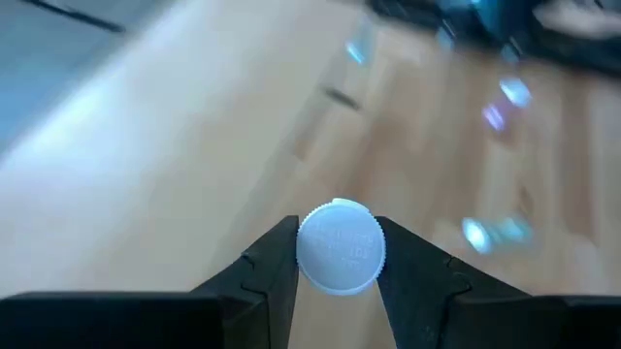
**Depth to the spot at (202, 263), please.**
19.8cm

**Which is the far one, the spot at (525, 287) or the spot at (483, 98)?**
The spot at (483, 98)

**Looking at this photo, is the spot at (187, 43) or the spot at (490, 165) farther from where the picture was taken?**
The spot at (490, 165)

